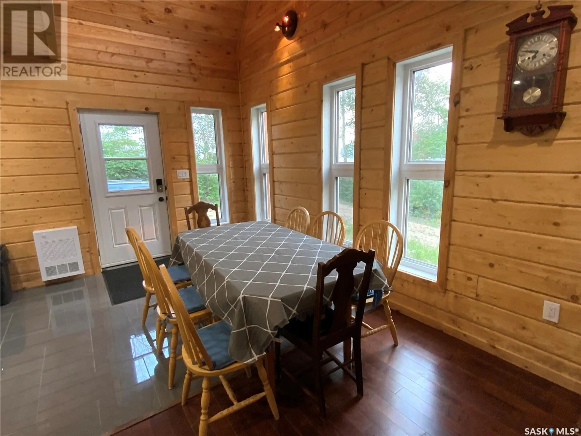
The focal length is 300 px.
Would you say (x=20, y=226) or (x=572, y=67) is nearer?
(x=572, y=67)

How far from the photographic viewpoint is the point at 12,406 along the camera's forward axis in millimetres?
1624

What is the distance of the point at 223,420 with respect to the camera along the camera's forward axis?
149cm

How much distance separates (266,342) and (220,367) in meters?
0.25

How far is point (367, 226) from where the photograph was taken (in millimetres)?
2127

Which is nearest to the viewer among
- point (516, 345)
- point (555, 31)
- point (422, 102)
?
point (555, 31)

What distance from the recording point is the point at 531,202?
164 cm

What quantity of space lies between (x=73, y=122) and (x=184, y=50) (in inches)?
61.9

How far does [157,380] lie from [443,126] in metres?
2.51

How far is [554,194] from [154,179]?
3911 mm

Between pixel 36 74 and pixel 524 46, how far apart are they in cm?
418

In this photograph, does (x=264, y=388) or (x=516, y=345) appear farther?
(x=516, y=345)

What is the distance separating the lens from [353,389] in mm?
1657

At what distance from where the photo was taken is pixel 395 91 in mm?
2266

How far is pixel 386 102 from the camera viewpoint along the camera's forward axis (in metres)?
2.30

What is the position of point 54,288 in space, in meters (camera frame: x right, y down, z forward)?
(-2.54, 0.76, 3.20)

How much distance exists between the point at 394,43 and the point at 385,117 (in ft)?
1.70

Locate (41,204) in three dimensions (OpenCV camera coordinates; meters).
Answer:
(-2.68, -0.14, 3.21)

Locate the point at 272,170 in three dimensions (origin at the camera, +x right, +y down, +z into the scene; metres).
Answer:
(-0.22, -0.60, 3.80)

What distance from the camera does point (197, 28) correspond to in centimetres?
366

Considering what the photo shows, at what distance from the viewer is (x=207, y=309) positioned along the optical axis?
180 cm

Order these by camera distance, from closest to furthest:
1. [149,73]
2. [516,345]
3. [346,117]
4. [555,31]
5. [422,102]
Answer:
1. [555,31]
2. [516,345]
3. [422,102]
4. [346,117]
5. [149,73]

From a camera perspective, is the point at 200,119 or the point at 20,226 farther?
the point at 200,119
